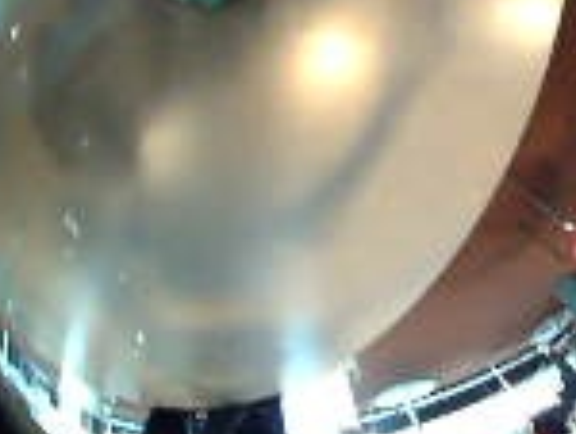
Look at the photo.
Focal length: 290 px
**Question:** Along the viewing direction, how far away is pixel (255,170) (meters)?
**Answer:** 0.164 m.

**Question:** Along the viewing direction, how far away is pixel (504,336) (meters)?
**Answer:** 2.016 m.

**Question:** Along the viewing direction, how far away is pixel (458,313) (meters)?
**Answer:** 1.660 m.

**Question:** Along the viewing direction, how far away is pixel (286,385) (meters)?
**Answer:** 0.336 m.

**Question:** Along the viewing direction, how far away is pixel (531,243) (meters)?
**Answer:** 1.268 m.

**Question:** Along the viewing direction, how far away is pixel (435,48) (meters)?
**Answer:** 0.113 m.

